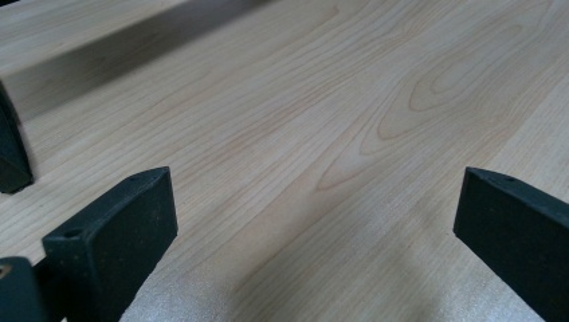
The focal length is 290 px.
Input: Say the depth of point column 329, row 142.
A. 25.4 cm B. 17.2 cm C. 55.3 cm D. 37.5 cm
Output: A.
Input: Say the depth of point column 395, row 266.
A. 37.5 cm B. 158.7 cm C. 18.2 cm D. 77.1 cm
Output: C.
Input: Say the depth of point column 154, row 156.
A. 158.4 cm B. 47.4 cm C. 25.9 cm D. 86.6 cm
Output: C.
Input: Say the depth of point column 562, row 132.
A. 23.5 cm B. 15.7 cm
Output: A.
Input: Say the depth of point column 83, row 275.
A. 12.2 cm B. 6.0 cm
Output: B.
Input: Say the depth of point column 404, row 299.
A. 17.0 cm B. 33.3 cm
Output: A.
